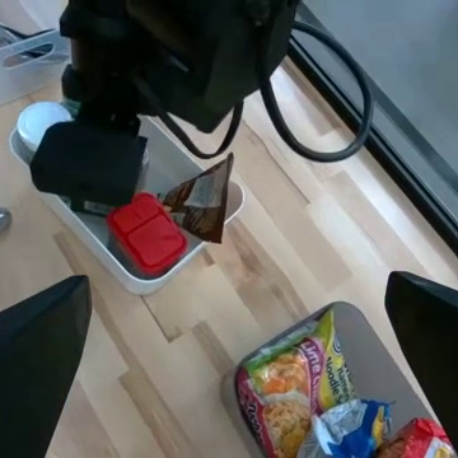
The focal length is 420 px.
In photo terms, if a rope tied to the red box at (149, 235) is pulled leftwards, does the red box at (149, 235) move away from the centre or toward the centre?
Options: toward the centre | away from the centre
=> away from the centre
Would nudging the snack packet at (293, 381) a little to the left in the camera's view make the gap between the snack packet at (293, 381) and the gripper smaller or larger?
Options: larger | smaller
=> smaller
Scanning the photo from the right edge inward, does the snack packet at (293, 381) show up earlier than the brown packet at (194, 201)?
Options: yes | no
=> yes
